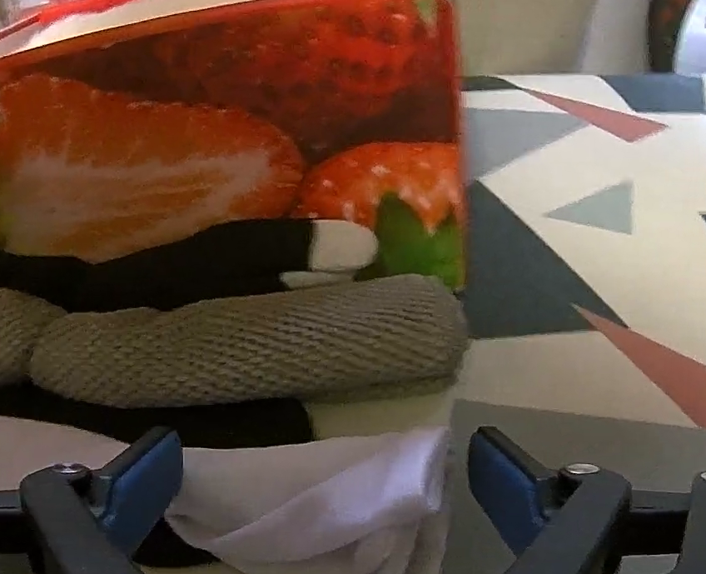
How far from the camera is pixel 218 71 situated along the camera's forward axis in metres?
0.21

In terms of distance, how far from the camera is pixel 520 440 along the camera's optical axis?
0.626ft

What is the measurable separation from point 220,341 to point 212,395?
0.02m

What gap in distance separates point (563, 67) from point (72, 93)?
1.582 feet

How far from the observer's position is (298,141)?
0.22 m

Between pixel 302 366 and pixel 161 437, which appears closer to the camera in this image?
pixel 161 437

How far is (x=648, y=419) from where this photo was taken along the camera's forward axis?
7.38 inches

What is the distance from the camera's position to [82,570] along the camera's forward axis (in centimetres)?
6.3

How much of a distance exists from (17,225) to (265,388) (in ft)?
0.50

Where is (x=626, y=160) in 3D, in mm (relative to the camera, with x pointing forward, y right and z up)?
(347, 166, 76)

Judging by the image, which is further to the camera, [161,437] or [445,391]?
[445,391]

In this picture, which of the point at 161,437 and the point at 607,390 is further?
the point at 607,390

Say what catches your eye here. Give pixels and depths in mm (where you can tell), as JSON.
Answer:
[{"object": "white sock", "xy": [345, 509]}, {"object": "olive knit roll", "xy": [253, 349], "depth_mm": 196}]

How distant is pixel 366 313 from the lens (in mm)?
201

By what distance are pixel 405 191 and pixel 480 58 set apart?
0.35 meters

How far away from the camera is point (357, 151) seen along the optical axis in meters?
0.22

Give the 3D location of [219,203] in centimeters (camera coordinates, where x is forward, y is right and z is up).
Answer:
(24.0, -5.2, 3.3)

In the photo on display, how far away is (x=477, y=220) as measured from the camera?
0.31 meters
